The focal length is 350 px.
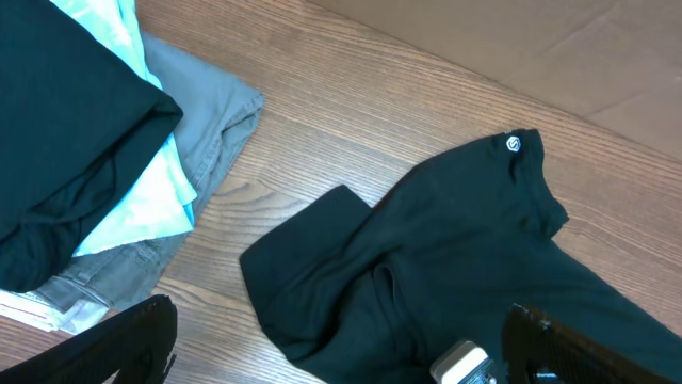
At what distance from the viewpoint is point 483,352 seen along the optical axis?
0.26 m

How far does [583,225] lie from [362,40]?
0.40 metres

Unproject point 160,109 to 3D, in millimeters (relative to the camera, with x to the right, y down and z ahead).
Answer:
(-143, -65, 270)

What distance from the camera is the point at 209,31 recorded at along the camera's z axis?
0.42 m

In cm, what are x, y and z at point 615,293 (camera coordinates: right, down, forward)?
(36.8, 13.6, 46.2)

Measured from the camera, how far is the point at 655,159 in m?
0.54

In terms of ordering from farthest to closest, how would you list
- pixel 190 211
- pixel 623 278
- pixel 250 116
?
pixel 623 278 → pixel 250 116 → pixel 190 211

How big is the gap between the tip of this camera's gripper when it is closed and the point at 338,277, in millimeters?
295

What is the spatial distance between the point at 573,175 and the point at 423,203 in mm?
245

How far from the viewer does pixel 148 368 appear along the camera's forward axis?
0.274 ft

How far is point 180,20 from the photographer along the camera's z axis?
411 mm

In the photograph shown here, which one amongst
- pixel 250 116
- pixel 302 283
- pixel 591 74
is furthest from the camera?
pixel 591 74

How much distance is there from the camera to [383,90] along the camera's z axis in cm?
45.3

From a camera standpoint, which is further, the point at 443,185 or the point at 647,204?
the point at 647,204

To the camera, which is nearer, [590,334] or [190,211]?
[190,211]

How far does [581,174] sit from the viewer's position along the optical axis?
0.50 meters

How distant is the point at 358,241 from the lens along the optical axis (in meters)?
0.40

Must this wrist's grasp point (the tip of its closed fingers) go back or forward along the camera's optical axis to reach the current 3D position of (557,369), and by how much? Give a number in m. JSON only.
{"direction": "back", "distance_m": 0.022}

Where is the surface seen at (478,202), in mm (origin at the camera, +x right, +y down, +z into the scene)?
(177, 12, 449)

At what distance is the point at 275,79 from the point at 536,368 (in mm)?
407

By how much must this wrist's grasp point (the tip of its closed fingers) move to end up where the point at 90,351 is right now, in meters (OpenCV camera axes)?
(-0.046, -0.004, -0.031)

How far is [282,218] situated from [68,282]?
197mm

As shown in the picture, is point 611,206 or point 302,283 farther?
point 611,206

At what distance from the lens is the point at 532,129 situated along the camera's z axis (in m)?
0.48

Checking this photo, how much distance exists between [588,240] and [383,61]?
0.38 metres

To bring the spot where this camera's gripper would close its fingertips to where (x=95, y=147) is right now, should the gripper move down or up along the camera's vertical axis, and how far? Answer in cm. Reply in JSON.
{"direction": "up", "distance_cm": 6.7}

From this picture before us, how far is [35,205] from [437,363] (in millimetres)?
322
